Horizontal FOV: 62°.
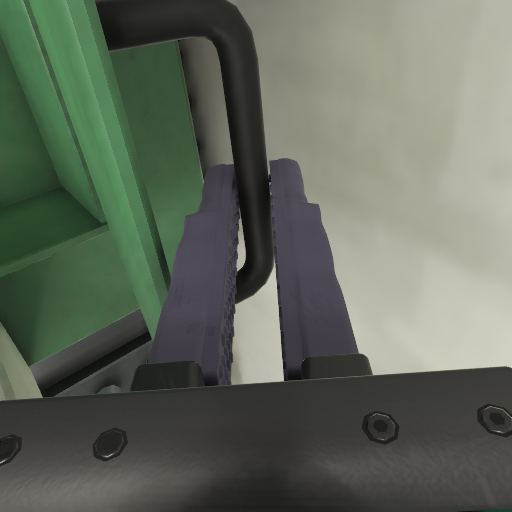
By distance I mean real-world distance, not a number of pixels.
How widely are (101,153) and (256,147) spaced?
53 mm

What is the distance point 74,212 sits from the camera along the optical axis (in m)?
0.482

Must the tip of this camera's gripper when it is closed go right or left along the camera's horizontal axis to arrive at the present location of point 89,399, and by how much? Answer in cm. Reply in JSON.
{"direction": "left", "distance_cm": 2.5}

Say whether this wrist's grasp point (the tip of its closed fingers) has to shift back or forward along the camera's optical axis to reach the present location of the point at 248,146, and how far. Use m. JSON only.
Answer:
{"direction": "back", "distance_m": 0.027}

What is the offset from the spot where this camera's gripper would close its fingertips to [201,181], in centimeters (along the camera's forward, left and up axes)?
(51.6, 8.7, 9.1)

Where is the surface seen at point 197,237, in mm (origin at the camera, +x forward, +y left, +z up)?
(119, 16, 5)

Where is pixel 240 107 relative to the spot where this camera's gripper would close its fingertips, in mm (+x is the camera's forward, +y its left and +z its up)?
(-34, 4, 17)

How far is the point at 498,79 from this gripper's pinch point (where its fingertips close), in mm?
272

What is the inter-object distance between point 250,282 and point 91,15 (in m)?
0.107

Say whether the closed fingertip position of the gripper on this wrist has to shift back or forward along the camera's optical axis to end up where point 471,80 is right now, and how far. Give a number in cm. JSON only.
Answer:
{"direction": "forward", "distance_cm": 17.8}

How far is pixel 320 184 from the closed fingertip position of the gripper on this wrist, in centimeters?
39.5

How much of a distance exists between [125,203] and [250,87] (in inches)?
2.09

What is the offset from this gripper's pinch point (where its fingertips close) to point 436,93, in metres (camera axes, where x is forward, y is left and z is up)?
(0.206, -0.160, 0.114)

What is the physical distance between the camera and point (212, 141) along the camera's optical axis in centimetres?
71.8

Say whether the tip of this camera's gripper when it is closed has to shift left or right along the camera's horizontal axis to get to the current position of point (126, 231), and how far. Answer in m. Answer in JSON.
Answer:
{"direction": "left", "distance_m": 0.037}

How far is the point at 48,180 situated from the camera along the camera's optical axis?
0.534 meters

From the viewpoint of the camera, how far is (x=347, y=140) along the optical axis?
477mm

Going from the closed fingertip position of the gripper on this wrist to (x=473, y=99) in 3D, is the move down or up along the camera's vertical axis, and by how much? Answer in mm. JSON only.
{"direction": "up", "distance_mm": 100}

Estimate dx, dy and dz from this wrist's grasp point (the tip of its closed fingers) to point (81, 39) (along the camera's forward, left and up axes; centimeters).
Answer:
(-7.8, 3.5, 1.6)

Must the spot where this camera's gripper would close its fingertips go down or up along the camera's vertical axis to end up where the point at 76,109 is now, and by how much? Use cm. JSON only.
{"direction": "up", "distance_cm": 2.8}
